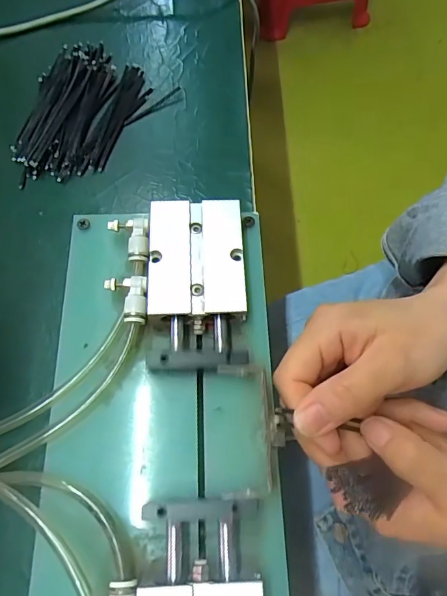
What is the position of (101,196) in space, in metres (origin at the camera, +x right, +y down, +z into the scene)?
(-0.085, -0.071, 0.299)

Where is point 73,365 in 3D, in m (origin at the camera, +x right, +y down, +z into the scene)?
(-0.084, 0.037, 0.244)

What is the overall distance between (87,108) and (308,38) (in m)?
1.334

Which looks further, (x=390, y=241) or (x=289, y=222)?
(x=289, y=222)

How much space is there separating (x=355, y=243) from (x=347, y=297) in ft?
2.439

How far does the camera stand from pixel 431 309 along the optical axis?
23.3 centimetres

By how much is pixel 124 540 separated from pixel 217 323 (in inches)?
4.49

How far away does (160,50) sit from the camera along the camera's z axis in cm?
34.6

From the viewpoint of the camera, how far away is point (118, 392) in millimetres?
241

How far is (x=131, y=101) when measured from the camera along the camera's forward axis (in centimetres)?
32.6

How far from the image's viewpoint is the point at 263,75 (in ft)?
4.275

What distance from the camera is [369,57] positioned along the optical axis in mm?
1473

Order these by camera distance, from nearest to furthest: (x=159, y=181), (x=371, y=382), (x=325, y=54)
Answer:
(x=371, y=382)
(x=159, y=181)
(x=325, y=54)

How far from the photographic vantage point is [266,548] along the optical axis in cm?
21.4

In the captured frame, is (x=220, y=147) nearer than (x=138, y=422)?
No

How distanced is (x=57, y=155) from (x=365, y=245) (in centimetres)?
97.9

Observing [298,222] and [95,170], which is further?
[298,222]

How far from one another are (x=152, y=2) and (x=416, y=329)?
352 millimetres

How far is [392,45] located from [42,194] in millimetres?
1622

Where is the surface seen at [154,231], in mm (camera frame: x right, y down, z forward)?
(-40, -39, 252)

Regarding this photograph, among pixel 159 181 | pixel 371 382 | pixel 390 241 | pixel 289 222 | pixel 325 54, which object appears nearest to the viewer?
pixel 371 382

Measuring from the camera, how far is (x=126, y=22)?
36.1 cm

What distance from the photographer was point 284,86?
1.434 m
